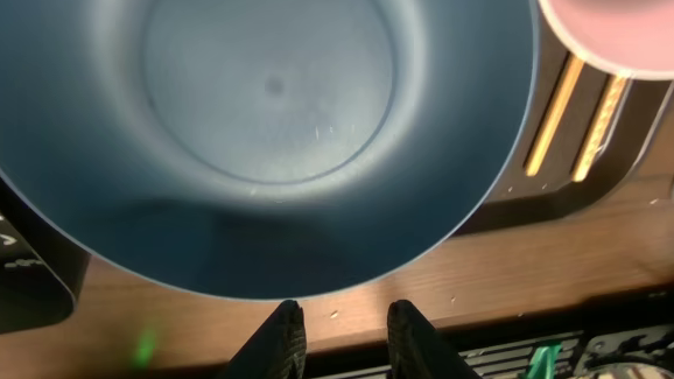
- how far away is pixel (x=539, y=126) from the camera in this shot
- 21.1cm
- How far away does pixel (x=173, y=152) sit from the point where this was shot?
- 19.6cm
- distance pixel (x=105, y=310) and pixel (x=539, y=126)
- 31.3cm
